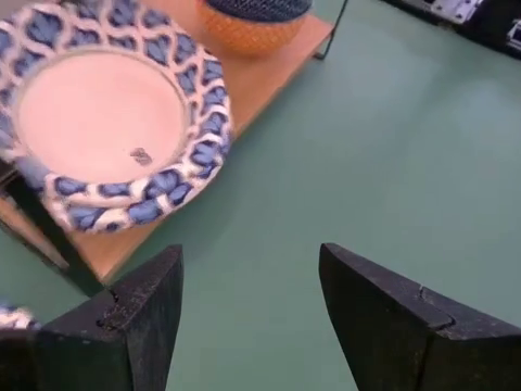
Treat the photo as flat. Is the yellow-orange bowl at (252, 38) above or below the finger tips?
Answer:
above
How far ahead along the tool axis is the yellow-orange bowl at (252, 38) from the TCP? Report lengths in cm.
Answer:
28.1
